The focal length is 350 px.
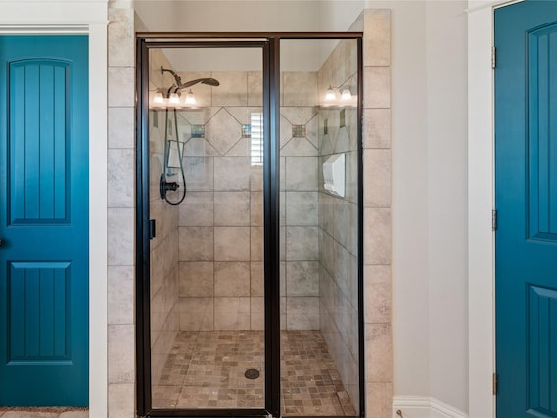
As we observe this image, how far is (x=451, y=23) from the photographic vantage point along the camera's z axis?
5.81 feet

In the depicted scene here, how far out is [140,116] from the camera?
181cm

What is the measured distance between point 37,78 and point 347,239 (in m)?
1.86

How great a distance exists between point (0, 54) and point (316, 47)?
1676mm

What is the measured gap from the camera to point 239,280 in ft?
6.13

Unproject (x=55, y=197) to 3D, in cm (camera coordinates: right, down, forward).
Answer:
(-120, -6, 187)

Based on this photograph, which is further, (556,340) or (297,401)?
(297,401)

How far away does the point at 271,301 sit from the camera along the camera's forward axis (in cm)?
186

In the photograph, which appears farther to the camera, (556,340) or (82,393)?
(82,393)

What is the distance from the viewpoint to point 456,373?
179cm

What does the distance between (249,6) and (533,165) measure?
237 cm

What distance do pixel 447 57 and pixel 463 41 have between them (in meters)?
0.09

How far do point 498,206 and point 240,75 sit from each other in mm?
1397

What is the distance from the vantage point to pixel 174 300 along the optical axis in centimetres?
187

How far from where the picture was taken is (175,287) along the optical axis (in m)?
1.87

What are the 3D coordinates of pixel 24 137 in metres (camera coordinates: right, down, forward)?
(-1.35, -0.38, 1.85)

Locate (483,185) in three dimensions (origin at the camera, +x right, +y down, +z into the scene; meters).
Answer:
(0.96, -0.11, 1.70)

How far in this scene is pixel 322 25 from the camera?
271cm

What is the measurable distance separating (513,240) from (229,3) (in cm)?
263

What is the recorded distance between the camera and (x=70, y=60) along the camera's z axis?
72.5 inches
